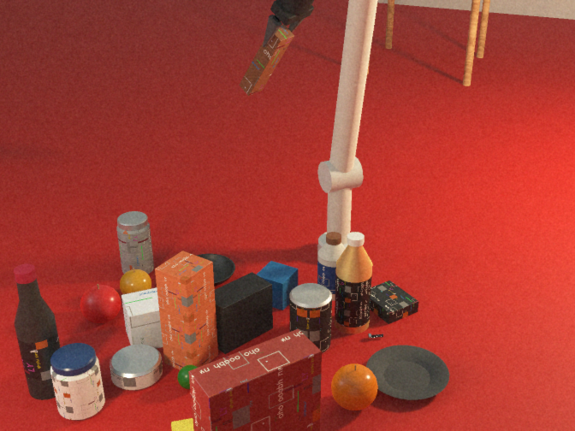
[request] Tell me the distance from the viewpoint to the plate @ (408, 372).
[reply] Looks like 1.25 m.
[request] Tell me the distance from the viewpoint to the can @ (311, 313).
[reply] Looks like 1.25 m.
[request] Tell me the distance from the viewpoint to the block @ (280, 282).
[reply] Looks like 1.39 m.
